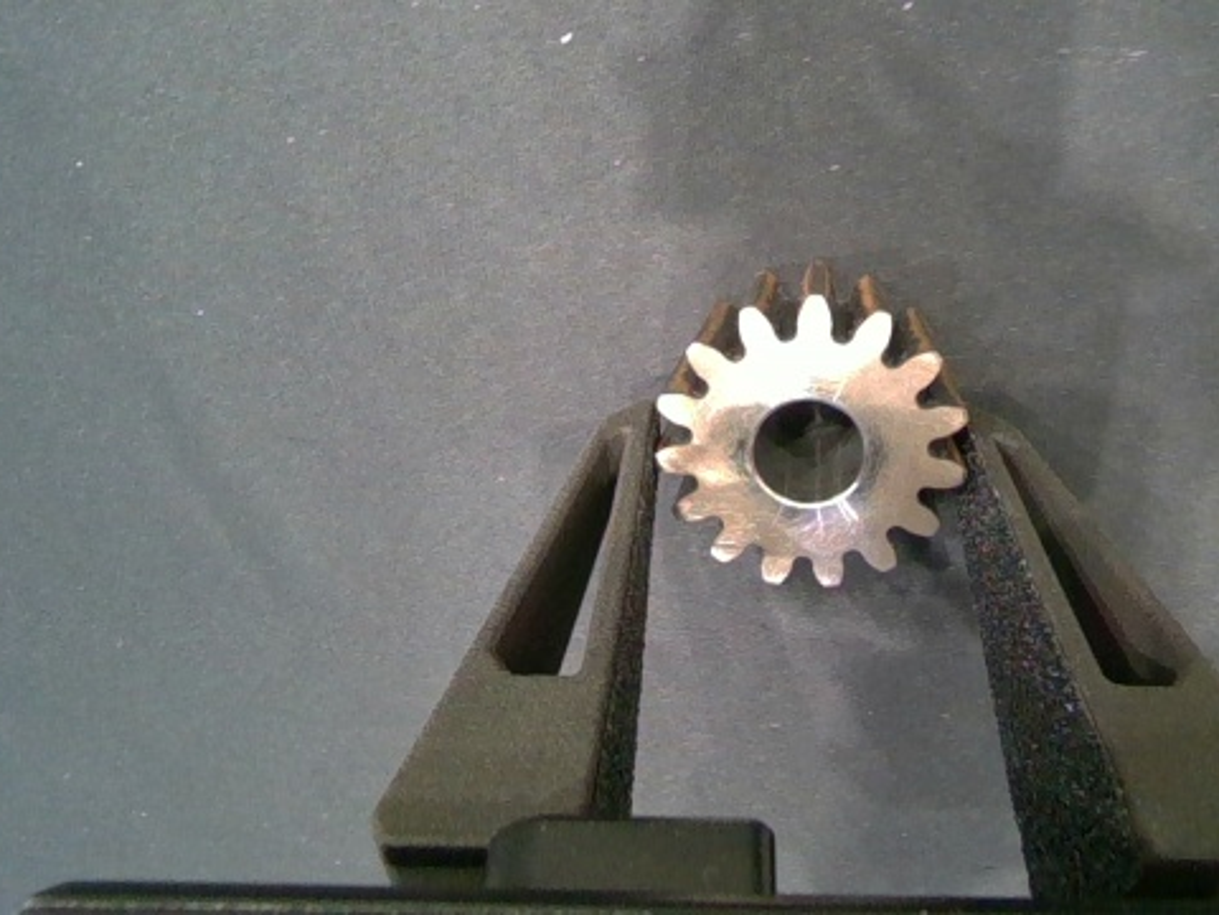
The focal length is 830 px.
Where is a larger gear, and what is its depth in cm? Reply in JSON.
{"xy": [798, 377], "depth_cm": 10.6}
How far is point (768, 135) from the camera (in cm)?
12.2
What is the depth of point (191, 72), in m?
0.13
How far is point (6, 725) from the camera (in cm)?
18.6
